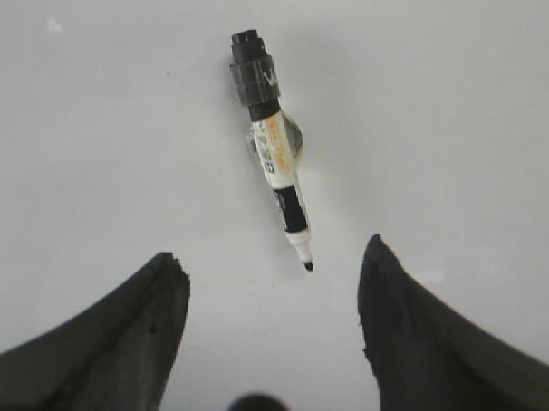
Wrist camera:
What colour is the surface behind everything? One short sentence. The surface is a plain light grey.
The spot at (454, 122) is how far from the camera in cm? Round it. roughly 25 cm
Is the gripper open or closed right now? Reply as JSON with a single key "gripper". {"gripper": "open"}
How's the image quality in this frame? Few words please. Soft and a bit blurry
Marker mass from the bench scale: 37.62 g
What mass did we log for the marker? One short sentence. The marker's logged mass is 37.62 g.
